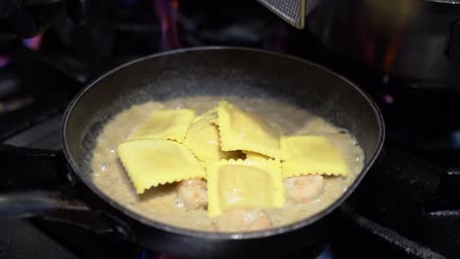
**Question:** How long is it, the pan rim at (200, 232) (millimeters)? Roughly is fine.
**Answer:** 222 millimetres

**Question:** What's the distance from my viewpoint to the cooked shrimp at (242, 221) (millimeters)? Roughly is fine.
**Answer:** 640 millimetres

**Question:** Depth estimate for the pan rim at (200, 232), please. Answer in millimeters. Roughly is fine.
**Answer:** 576 millimetres

